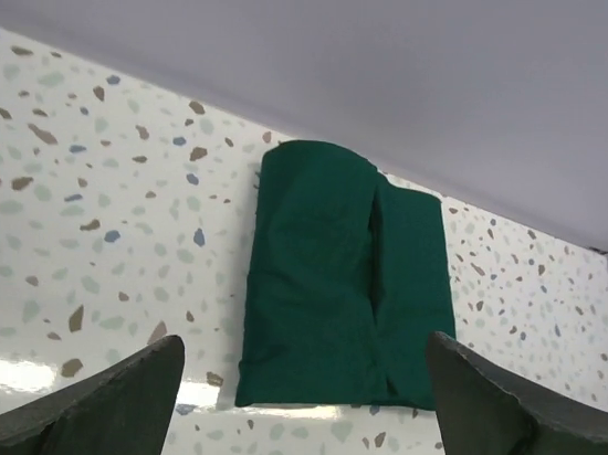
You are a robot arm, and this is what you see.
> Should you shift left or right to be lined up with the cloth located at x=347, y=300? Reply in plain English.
From what I can see, right.
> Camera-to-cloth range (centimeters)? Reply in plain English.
The camera is 47.8 centimetres from the cloth.
